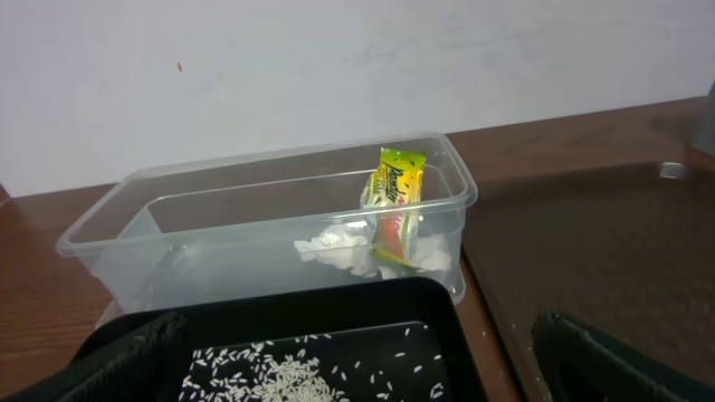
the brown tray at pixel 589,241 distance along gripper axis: 8.9 in
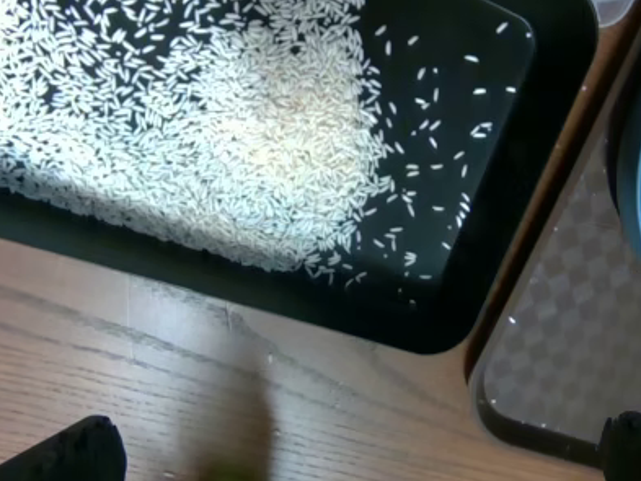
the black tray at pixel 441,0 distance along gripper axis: 8.6 in
